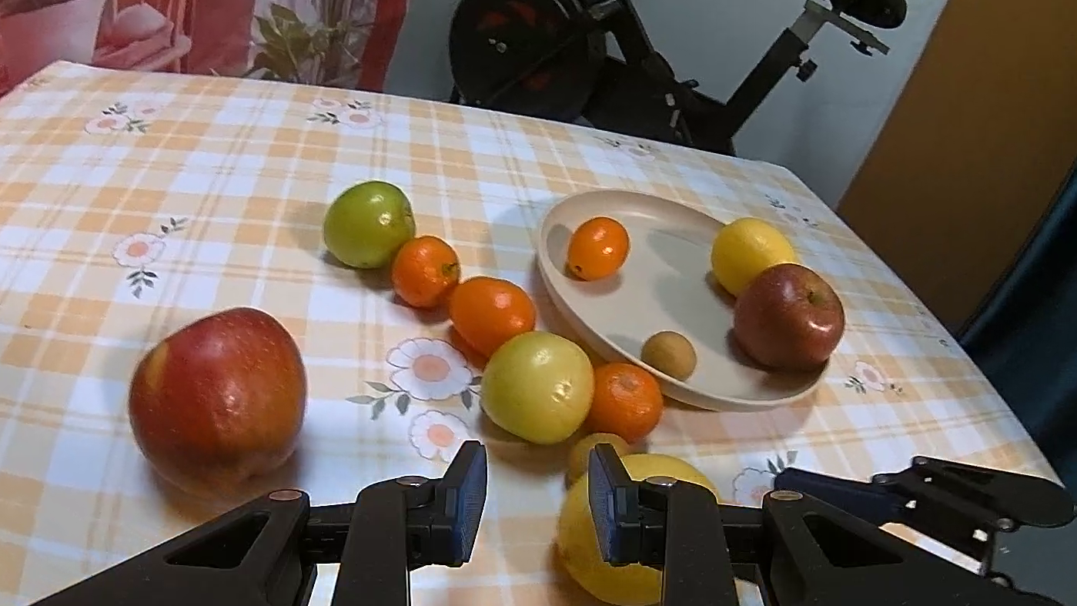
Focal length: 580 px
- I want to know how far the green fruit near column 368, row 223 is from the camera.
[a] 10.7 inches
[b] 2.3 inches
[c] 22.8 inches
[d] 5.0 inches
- [a]
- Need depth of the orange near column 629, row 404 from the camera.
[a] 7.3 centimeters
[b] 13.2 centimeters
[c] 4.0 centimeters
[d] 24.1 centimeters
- [d]
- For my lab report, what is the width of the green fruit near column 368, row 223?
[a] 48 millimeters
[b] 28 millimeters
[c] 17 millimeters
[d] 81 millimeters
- [a]
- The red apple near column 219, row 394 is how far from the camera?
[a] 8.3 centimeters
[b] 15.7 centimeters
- [b]
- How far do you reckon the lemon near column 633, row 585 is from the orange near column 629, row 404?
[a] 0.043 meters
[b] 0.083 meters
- [b]
